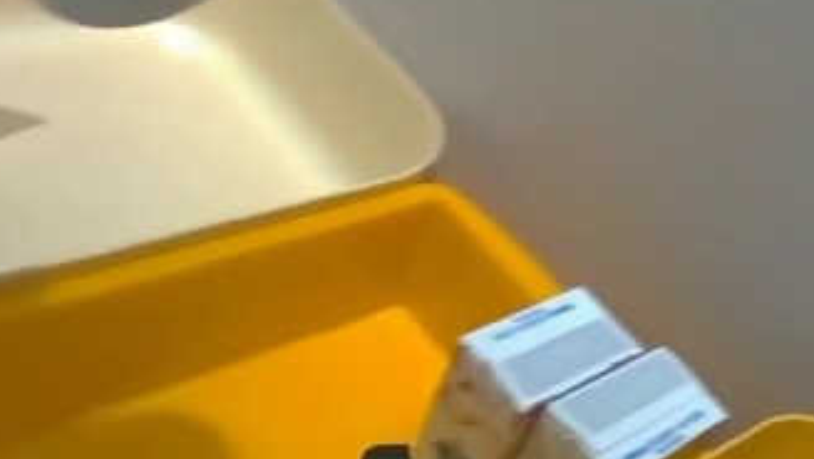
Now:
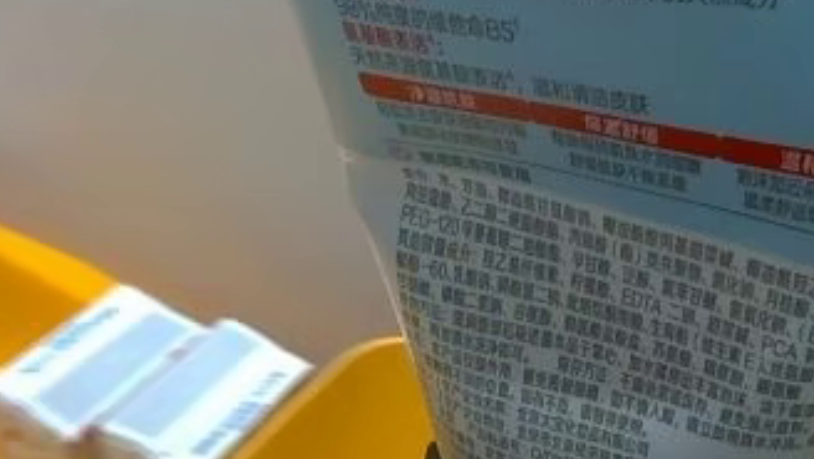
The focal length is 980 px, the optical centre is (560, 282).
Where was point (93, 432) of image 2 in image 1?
[540, 410]
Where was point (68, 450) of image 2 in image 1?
[513, 418]
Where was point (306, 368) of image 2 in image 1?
[724, 417]
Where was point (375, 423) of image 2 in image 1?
out of view
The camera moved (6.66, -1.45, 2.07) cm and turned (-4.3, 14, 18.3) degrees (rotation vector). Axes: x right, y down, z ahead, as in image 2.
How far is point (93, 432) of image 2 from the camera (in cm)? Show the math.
Same point in image 1: (540, 410)
Lens distortion: small
Corrected for the turn = (540, 410) rotated by (4.3, -14, -18.3) degrees = (331, 378)
Parallax in x = 331 - 93 = 238 px
Pixels from centre = 331 - 560 = -229 px
Depth = (focal length × move right - pixels from centre × move ahead) / parallax = (980 × 6.66 - (-229) × 2.07) / 238 = (6526.8 - (-474.03)) / 238 = 7000.83 / 238 = 29.4 cm
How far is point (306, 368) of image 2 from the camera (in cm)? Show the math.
Same point in image 1: (724, 417)
Lens distortion: small
Corrected for the turn = (724, 417) rotated by (4.3, -14, -18.3) degrees = (508, 323)
Parallax in x = 508 - 306 = 202 px
Pixels from centre = 508 - 560 = -52 px
Depth = (focal length × move right - pixels from centre × move ahead) / parallax = (980 × 6.66 - (-52) × 2.07) / 202 = (6526.8 - (-107.64)) / 202 = 6634.44 / 202 = 32.8 cm
